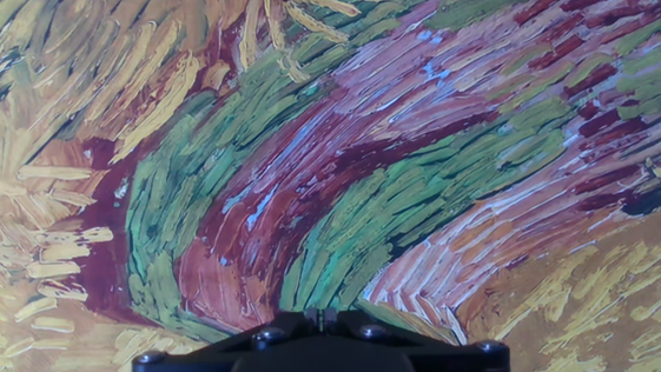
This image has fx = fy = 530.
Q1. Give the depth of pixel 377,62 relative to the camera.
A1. 16.6 in

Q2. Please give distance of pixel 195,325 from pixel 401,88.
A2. 9.7 in

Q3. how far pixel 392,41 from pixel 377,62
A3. 0.8 in

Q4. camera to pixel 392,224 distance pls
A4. 16.6 in

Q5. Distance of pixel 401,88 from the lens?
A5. 16.6 in

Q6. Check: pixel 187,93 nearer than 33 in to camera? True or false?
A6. True

